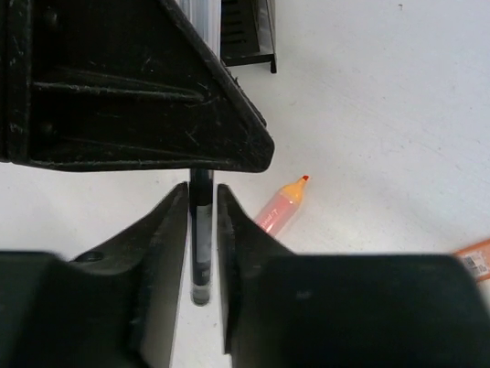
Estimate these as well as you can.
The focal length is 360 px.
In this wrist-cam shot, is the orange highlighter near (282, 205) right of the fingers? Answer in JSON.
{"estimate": true}
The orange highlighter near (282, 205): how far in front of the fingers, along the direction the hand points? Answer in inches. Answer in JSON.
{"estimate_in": 3.5}
